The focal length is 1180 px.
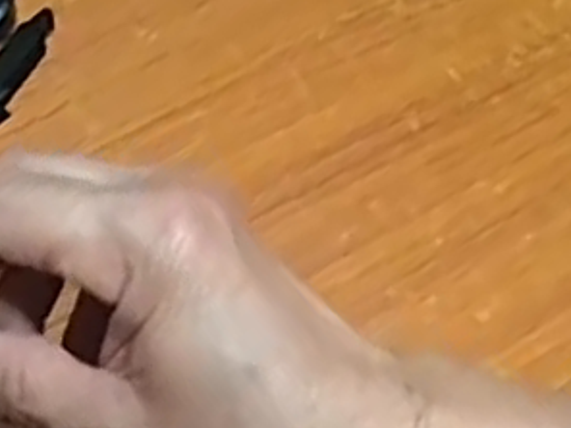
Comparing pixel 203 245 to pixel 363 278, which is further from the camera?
pixel 363 278

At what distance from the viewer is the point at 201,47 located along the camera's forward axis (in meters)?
0.50

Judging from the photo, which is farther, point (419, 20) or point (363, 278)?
point (419, 20)

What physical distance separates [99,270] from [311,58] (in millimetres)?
249

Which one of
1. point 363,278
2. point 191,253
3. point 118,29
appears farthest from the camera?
point 118,29

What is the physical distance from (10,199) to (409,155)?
23.6 centimetres

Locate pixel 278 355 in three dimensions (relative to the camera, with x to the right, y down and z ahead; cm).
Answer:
(-0.2, 3.3, 27.6)

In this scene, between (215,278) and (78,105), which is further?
(78,105)

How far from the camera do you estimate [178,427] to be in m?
0.27

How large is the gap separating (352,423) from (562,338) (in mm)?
183

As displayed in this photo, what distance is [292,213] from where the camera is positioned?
18.23 inches

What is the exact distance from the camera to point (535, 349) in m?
0.44

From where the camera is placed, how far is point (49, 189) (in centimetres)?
27.7

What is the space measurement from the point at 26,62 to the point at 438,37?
176mm

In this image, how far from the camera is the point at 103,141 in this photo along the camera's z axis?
466mm

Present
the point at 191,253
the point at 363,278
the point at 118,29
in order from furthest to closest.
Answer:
1. the point at 118,29
2. the point at 363,278
3. the point at 191,253

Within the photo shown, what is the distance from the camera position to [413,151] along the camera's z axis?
483 mm

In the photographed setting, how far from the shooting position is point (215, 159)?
469mm

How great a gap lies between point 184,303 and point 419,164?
227 millimetres

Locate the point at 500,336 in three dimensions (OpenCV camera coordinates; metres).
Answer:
(0.076, 0.044, 0.443)

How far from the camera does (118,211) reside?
0.890 ft

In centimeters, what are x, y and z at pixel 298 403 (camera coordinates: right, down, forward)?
(0.3, 4.4, 27.6)

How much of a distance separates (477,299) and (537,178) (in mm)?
63
